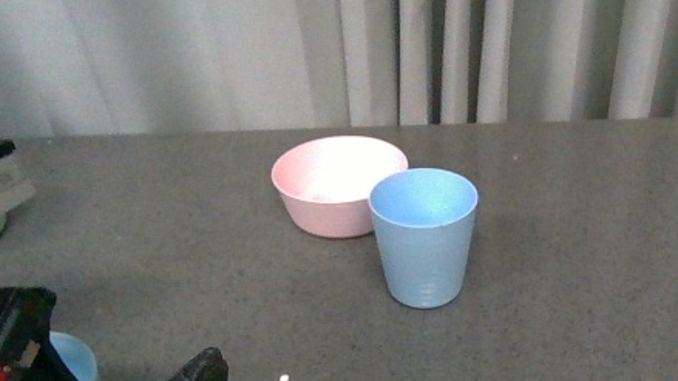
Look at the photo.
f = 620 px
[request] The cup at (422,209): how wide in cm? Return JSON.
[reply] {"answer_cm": 6.3}
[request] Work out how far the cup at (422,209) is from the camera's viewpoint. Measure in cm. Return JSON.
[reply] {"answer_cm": 46.8}
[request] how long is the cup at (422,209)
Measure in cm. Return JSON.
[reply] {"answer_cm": 10.3}
